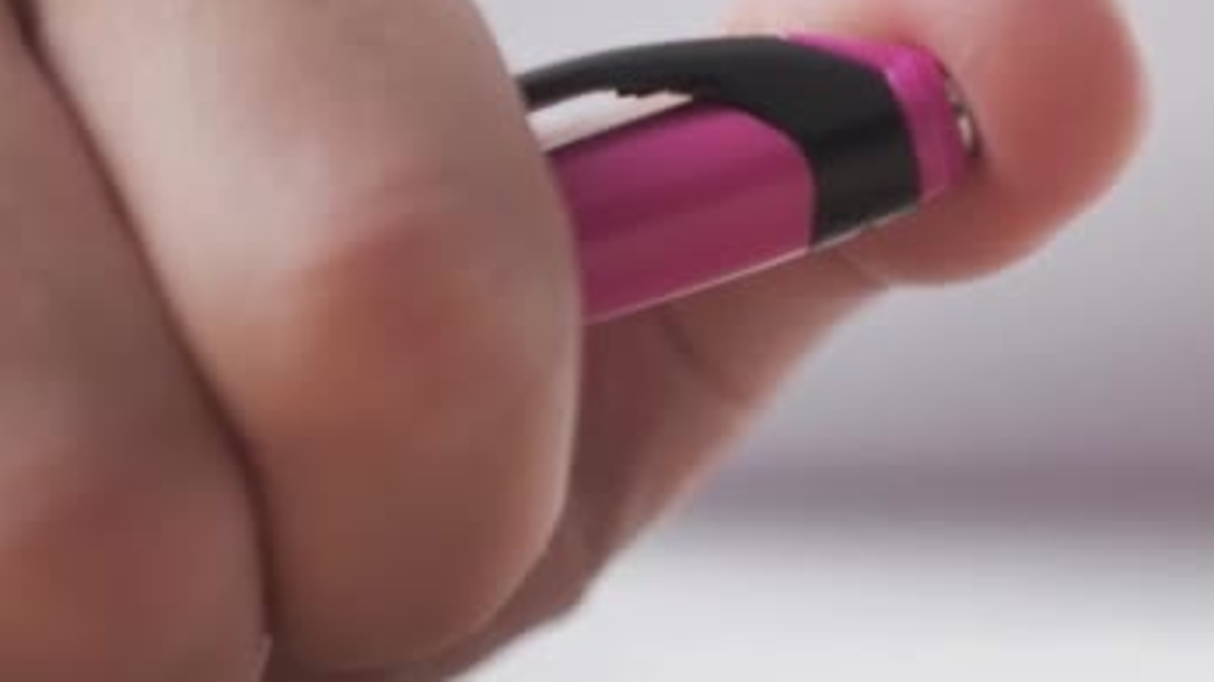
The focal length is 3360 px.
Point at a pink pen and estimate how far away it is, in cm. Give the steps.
Location: (746, 155)
Endpoints: (565, 197), (963, 106)
Apparent size = √((963 − 565)² + (197 − 106)²) = 408 px
Real size ≈ 2.5 cm
Depth = focal length × real size ÷ apparent size = 3360 × 2.5 ÷ 408 = 20.6 cm
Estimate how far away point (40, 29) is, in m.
0.192
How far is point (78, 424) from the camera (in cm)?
17.5
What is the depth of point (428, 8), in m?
0.190
